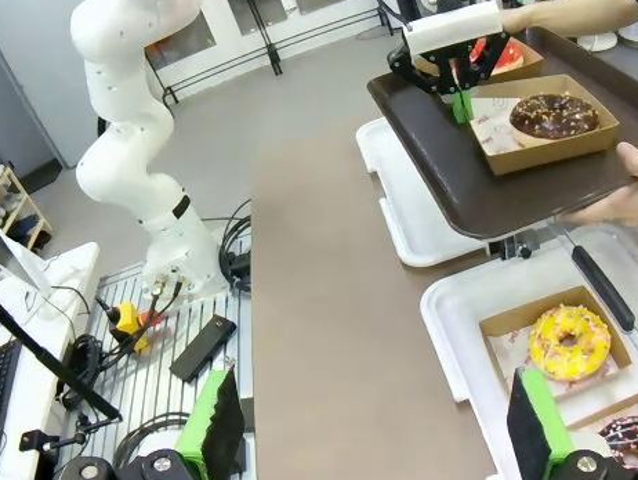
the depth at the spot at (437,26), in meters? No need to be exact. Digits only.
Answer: 0.35
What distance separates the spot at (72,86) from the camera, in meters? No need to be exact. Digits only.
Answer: 3.99
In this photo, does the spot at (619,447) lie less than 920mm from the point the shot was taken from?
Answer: Yes.
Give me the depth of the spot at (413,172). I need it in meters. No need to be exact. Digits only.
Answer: 0.88
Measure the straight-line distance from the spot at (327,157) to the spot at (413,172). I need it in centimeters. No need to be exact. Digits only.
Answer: 23
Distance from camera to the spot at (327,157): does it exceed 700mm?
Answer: Yes.
